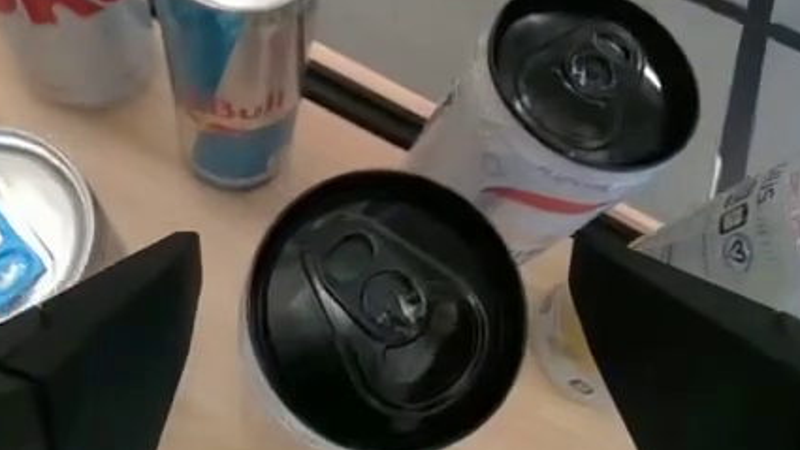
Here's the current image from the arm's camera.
- Wrist camera up/down from the gripper's centerline toward the black-topped can at column 383, row 294: Down.
- remaining end effector advance to the black-topped can at column 383, row 294: 7 millimeters.
- the black-topped can at column 383, row 294 sideways correction: Left: 1 millimeter.
